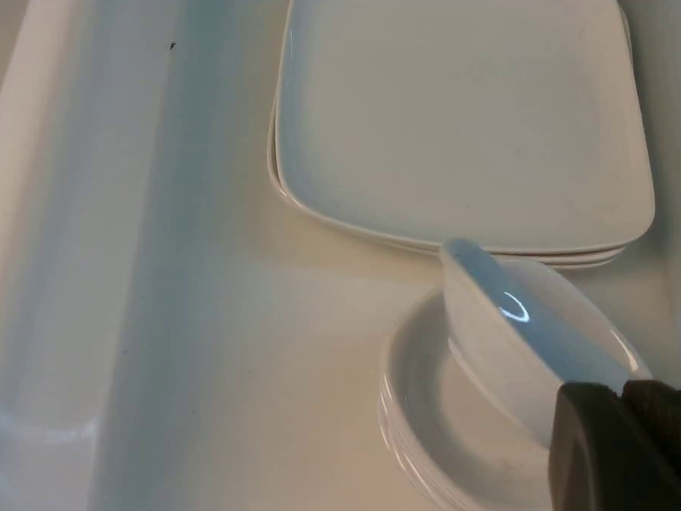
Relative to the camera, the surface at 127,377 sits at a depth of 37.5 cm.
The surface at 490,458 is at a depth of 32.3 cm.
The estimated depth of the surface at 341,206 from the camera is 40.2 cm.
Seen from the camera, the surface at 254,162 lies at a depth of 45.4 cm.
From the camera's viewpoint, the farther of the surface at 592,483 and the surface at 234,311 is the surface at 234,311.
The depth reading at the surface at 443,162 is 43.2 cm.
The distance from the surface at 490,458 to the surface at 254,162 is 24.2 cm.
